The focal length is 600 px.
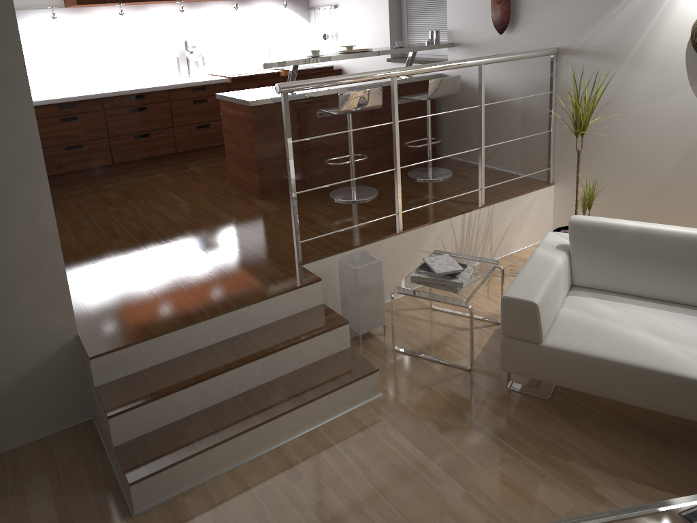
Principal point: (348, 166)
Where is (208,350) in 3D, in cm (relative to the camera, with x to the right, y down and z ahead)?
(-68, 90, 290)

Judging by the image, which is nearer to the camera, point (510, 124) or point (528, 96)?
point (528, 96)

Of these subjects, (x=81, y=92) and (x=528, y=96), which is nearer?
(x=528, y=96)

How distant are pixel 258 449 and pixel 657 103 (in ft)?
10.4

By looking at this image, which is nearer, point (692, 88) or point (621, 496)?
point (621, 496)

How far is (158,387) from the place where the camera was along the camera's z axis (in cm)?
263

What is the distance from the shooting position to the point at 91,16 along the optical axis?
19.3ft

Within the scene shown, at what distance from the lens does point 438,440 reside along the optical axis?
2639 millimetres

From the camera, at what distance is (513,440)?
2608 mm

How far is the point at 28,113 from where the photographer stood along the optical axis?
2544 millimetres

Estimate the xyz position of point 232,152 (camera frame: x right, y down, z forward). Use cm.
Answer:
(-97, -12, 500)

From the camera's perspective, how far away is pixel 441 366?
3.17 m

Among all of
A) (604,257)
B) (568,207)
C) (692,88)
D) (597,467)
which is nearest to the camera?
(597,467)

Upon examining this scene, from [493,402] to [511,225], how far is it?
1.83 m

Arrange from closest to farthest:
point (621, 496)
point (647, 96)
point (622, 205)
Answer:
point (621, 496) < point (647, 96) < point (622, 205)

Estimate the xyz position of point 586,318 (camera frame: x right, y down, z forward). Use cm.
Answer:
(112, 71, 280)

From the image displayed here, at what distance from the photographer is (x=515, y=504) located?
2.28m

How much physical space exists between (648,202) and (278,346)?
107 inches

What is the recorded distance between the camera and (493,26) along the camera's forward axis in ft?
16.0

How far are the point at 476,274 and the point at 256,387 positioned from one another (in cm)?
130

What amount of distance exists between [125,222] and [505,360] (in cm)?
290

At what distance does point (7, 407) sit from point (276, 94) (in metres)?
2.81

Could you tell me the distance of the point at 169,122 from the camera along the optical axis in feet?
19.3
